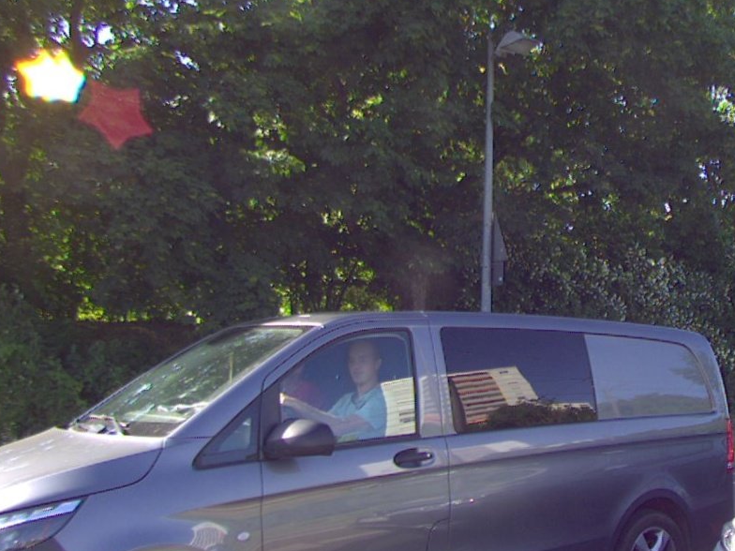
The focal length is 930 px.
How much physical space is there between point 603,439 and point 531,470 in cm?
60

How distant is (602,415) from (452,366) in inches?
44.2

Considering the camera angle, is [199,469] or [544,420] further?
[544,420]

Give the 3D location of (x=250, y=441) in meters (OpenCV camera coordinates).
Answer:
(-0.53, 0.74, 4.37)

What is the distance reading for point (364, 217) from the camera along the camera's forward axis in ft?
46.9

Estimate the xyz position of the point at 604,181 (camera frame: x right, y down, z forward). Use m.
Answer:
(3.77, -1.45, 14.62)

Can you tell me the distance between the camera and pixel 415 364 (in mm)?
4948

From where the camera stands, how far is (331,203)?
45.8 ft

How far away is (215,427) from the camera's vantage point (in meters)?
4.32

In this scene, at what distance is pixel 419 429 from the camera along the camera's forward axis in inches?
189

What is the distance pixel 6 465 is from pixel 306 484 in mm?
1271

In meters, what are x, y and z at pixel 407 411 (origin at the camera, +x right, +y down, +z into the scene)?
(0.22, 0.71, 5.02)

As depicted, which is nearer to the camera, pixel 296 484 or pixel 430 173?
pixel 296 484

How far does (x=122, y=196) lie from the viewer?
12.4m

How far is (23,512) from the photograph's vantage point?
3.97 m

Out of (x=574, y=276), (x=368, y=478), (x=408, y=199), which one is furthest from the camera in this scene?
(x=574, y=276)

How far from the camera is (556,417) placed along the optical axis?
518cm

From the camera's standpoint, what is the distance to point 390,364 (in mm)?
5237

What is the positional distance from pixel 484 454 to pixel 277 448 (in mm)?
1219

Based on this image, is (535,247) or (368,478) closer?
(368,478)

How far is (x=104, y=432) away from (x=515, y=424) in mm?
2172

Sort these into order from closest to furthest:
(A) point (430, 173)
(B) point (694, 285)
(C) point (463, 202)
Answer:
(A) point (430, 173), (C) point (463, 202), (B) point (694, 285)

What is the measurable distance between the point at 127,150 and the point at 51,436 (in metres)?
8.48
